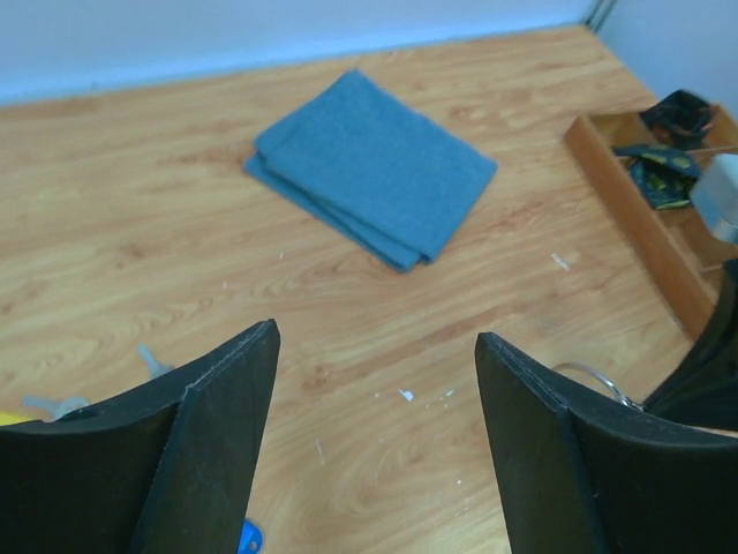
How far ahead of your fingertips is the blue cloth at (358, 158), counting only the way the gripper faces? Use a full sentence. Along the tool axis, the blue cloth at (358, 158) sits beyond the tool tip by 37.4 centimeters.
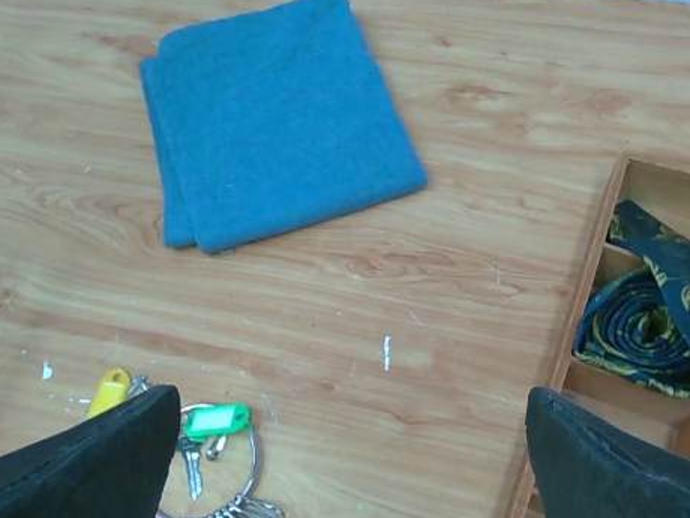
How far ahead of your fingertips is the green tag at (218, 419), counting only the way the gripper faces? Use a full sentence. Along the tool axis, the green tag at (218, 419) sits beyond the tool tip by 12.4 centimeters.
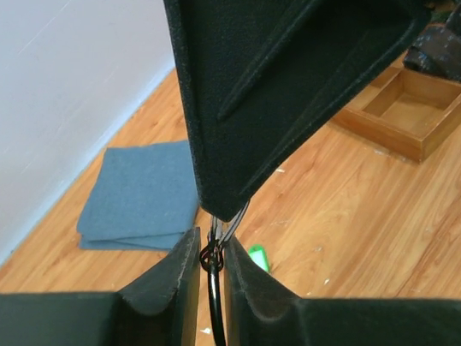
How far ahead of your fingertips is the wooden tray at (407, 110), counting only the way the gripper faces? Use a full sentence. Along the tool axis, the wooden tray at (407, 110) sits beyond the tool tip by 31.4 centimeters.
